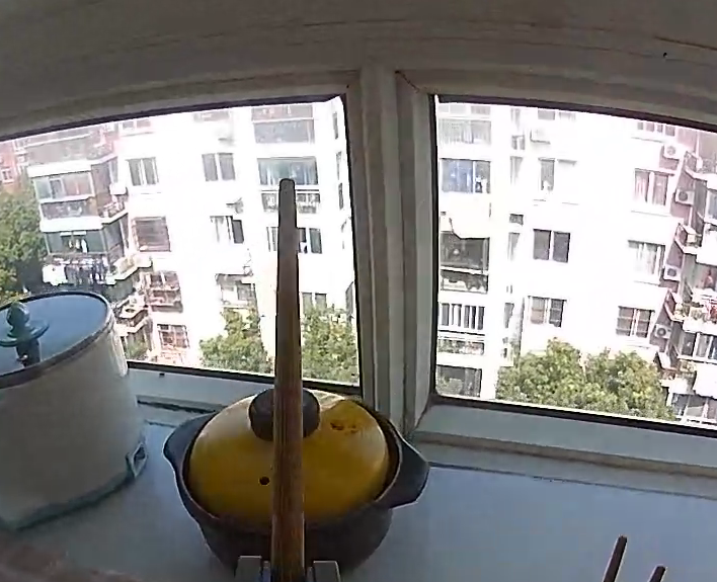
- pixel x=106, y=78 distance to camera: 482 mm
- greater camera distance (pixel x=54, y=185, pixel x=659, y=3): pixel x=54, y=185
- estimated 3D distance, pixel x=106, y=78 to pixel x=54, y=185: 183 mm
- pixel x=219, y=45 / pixel x=261, y=333 distance: 294 mm
- pixel x=520, y=391 vs pixel x=219, y=45 nearer camera: pixel x=219, y=45
